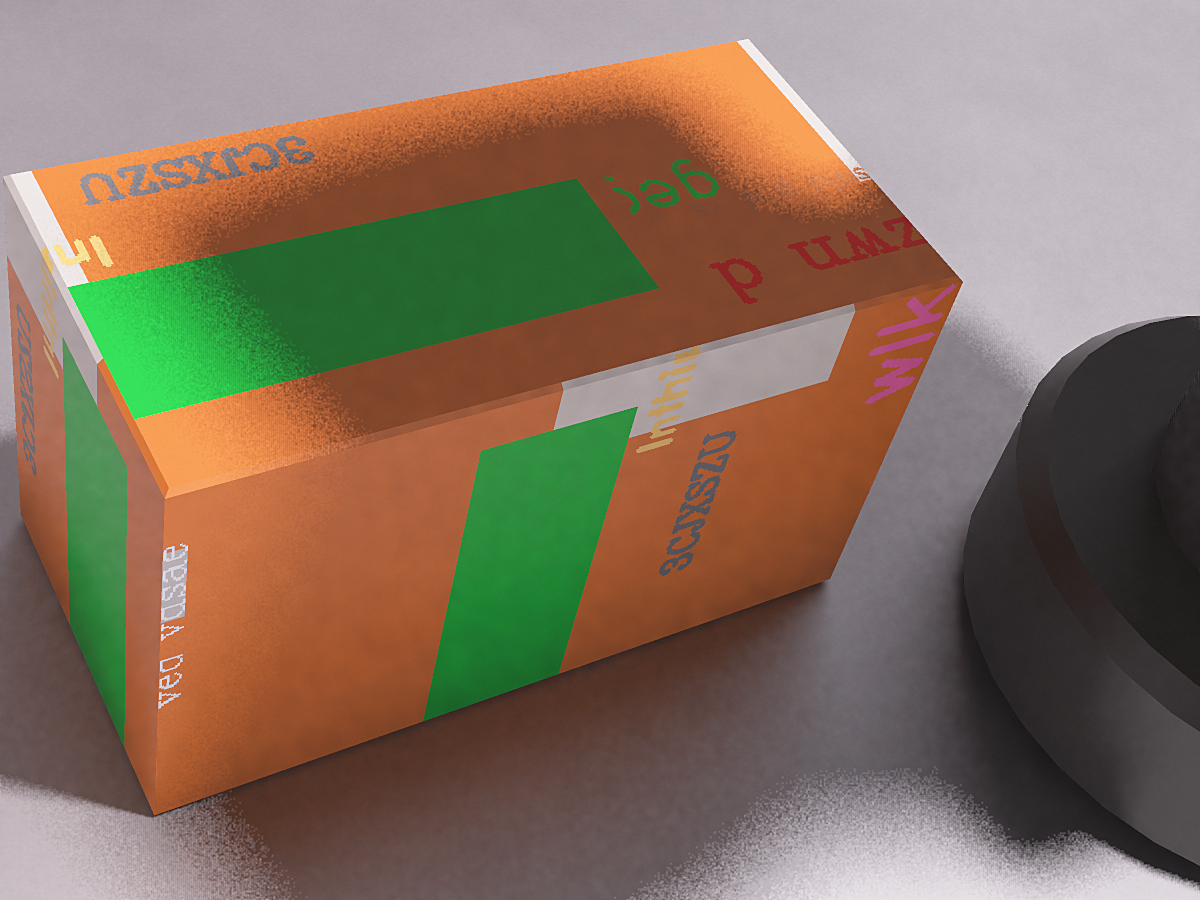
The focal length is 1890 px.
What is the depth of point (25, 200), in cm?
25.3
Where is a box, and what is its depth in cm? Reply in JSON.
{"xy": [447, 396], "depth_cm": 24.3}
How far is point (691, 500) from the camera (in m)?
0.287
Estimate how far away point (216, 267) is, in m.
0.251
